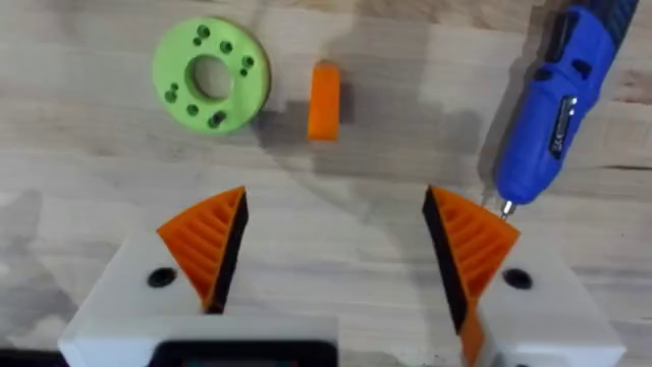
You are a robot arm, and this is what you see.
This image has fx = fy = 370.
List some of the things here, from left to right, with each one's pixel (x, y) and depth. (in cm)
green plastic disc: [247, 61], 29.6 cm
orange plastic block: [324, 119], 24.5 cm
blue electric screwdriver: [586, 41], 27.1 cm

